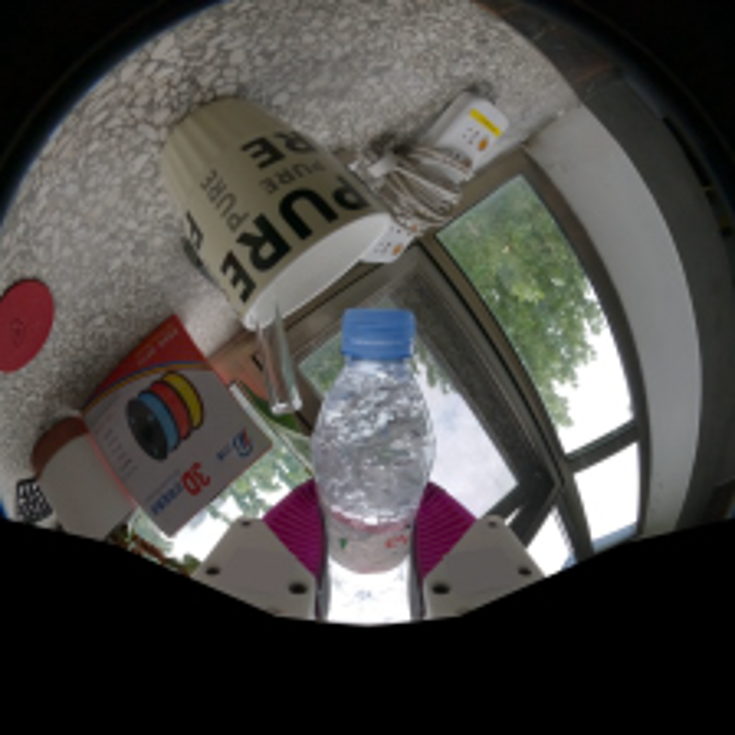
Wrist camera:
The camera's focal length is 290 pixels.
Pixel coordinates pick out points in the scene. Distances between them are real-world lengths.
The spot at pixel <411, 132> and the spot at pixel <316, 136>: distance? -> roughly 16 centimeters
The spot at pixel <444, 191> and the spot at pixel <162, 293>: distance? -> roughly 35 centimeters
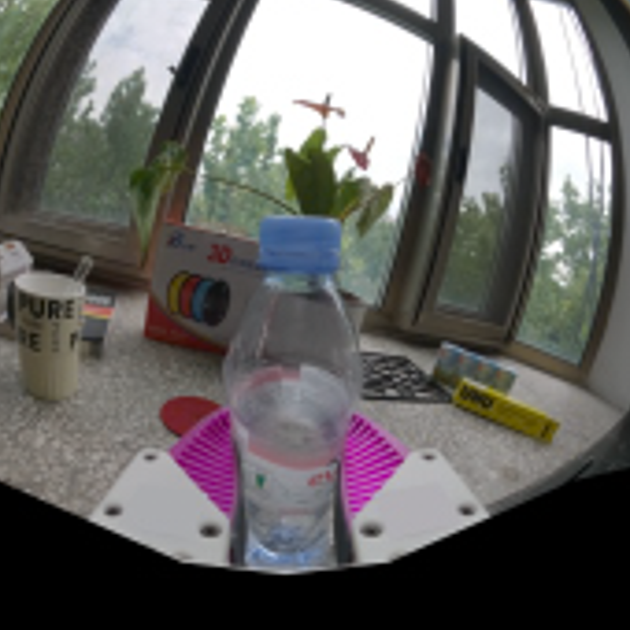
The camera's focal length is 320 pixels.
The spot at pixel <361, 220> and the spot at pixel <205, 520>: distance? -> roughly 57 centimeters
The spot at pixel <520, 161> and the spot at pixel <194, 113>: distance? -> roughly 121 centimeters
